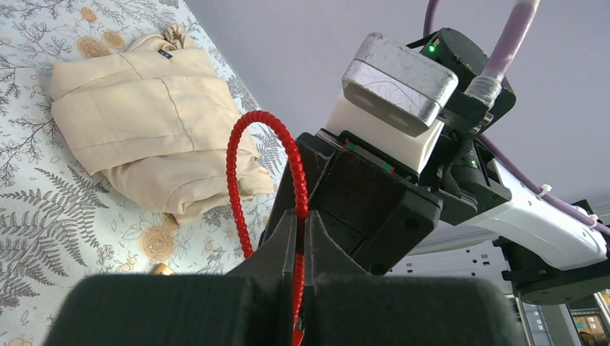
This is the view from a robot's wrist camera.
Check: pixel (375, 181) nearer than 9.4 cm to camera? no
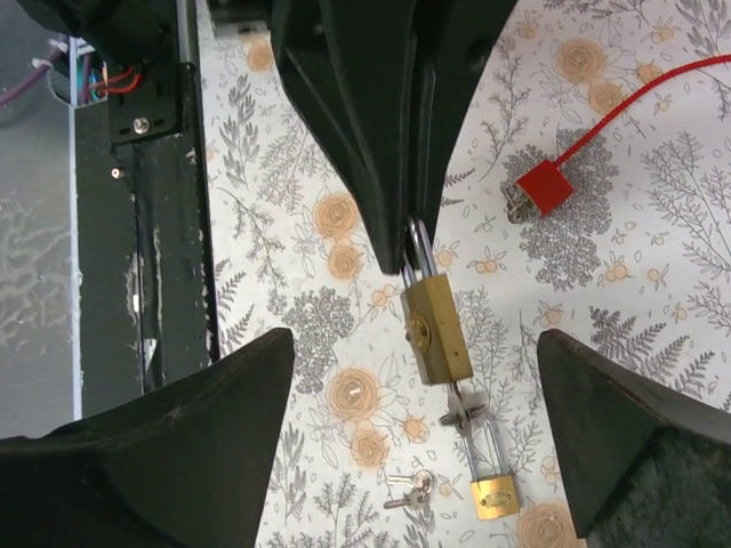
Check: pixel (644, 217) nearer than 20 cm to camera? no
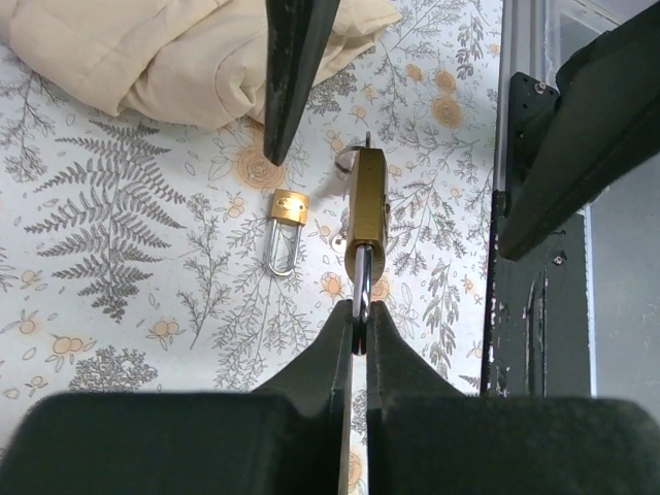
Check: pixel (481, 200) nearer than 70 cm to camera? yes
